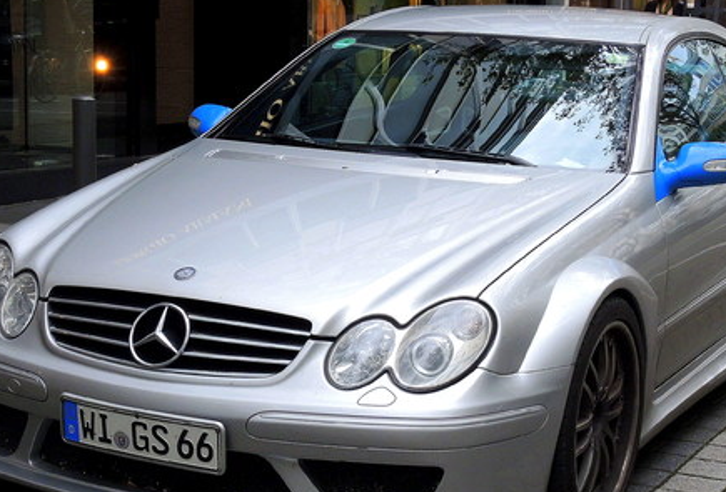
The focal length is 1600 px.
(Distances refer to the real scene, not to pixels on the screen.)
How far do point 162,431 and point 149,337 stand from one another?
264 millimetres

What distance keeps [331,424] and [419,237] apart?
2.44ft

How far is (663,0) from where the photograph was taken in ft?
55.6

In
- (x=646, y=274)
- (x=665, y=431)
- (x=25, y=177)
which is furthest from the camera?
(x=25, y=177)

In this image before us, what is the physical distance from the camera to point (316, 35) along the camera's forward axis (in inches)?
603

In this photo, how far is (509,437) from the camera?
422 centimetres

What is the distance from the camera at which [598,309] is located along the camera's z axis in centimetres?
462

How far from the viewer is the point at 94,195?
528cm

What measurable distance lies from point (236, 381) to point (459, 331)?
23.8 inches

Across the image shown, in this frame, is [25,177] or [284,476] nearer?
[284,476]

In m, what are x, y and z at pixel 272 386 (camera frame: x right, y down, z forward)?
(-0.23, 0.36, 4.17)

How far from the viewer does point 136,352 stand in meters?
4.34

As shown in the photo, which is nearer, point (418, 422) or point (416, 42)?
point (418, 422)

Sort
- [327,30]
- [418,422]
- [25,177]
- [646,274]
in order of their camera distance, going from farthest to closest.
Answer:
1. [327,30]
2. [25,177]
3. [646,274]
4. [418,422]

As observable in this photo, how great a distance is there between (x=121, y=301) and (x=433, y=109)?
1.60m

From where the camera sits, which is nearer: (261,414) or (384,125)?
(261,414)

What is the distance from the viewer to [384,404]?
4.09m

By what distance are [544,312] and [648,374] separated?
0.77 metres

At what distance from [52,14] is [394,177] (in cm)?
790

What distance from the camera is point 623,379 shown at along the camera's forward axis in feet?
16.0

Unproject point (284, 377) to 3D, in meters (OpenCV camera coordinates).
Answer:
(-0.20, 0.34, 4.17)

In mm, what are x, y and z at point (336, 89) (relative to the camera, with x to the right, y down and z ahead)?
(-98, -575, 5882)

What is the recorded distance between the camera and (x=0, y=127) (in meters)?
11.8
